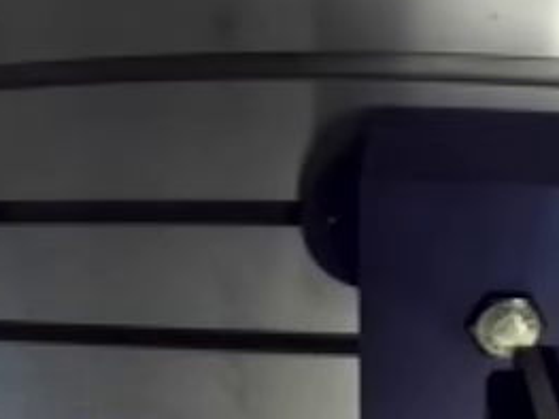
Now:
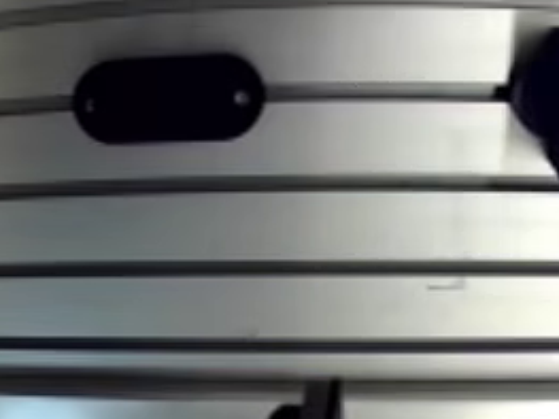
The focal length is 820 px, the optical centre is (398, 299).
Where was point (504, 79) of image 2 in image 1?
[293, 194]
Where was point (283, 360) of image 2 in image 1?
out of view
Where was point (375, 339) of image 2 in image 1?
out of view
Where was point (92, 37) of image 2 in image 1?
out of view
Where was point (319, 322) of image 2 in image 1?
out of view
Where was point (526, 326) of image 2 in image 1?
out of view
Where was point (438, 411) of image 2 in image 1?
out of view
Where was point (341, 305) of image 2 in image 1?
out of view
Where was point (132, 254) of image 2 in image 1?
out of view
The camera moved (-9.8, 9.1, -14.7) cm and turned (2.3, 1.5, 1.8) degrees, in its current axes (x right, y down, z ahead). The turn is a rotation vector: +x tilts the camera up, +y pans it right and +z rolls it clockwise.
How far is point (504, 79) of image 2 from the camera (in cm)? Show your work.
In image 1: (293, 194)
Lens distortion: too large to triangulate
Estimated depth ≈ 41.2 cm
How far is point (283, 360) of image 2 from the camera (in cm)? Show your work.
In image 1: out of view, so can't triangulate
Estimated depth ≈ 48.4 cm
